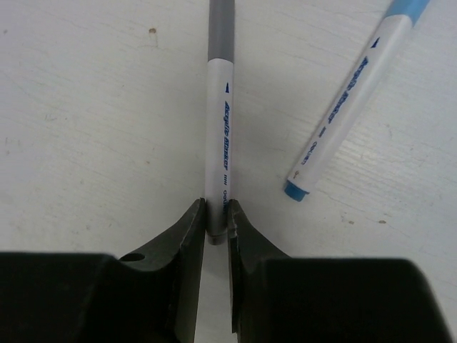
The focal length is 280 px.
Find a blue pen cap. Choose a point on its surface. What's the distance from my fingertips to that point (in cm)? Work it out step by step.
Where the fingertips would meet: pixel (216, 206), depth ≈ 14.9 cm
Blue pen cap: pixel (293, 191), depth ≈ 13.6 cm
Ahead = object depth - fingertip depth = 13.6 - 14.9 = -1.3 cm
Right of the fingertips ≈ 3.8 cm
Down from the fingertips ≈ -0.9 cm
Straight-line distance = √(ahead² + right² + down²) = √((-1.3)² + 3.8² + (-0.9)²) = 4.1 cm
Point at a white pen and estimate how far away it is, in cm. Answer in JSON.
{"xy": [403, 13], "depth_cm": 11.7}
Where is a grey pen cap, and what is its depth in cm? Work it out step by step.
Location: (221, 37)
Opposite edges: (208, 30), (233, 31)
Size in pixels = √((233 - 208)² + (31 - 30)²) = 25 px
Physical size ≈ 1.2 cm
Depth = focal length · physical size / size in pixels = 280 · 1.2 / 25 = 13.4 cm
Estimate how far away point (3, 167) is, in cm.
16.7
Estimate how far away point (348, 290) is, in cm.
3.2
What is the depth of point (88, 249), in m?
0.166
